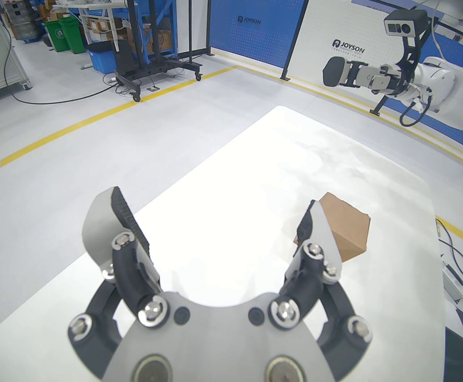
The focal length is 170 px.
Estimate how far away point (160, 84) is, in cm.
211.8
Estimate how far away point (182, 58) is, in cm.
275.6
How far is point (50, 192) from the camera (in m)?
0.994
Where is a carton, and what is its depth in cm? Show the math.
Position in the image: (347, 224)
Endpoints: (340, 199), (362, 253)
Apparent span = √((362 - 340)² + (253 - 199)²) = 58 px
Real span ≈ 9.5 cm
Distance = focal length · real span / apparent span = 170 · 9.5 / 58 = 27.8 cm
